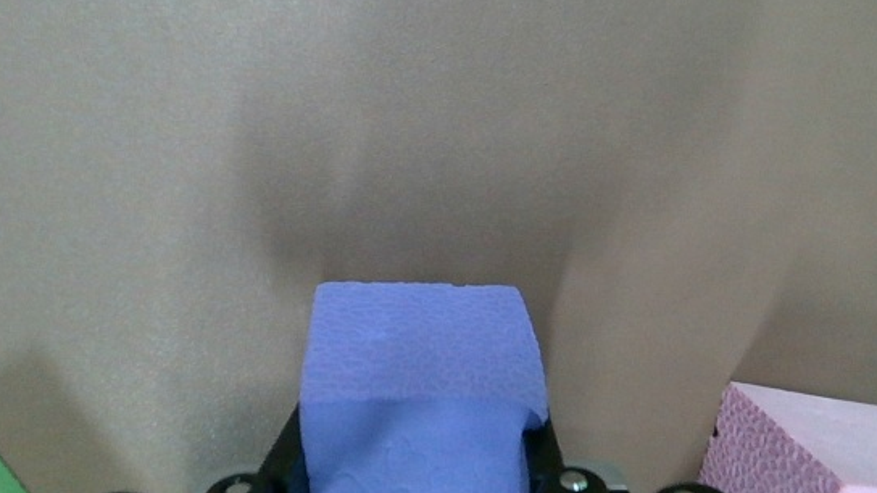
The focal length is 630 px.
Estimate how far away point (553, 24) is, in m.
0.183
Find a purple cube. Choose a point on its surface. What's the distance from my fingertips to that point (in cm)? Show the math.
Where the fingertips would meet: at (421, 425), depth ≈ 16.4 cm
Purple cube: at (421, 376), depth ≈ 13.3 cm
Ahead = object depth - fingertip depth = 13.3 - 16.4 = -3.1 cm
Right of the fingertips ≈ 0.2 cm
Down from the fingertips ≈ -2.2 cm
Total distance = √(ahead² + right² + down²) = √((-3.1)² + 0.2² + (-2.2)²) = 3.8 cm
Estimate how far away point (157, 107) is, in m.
0.167
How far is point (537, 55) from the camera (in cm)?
18.4
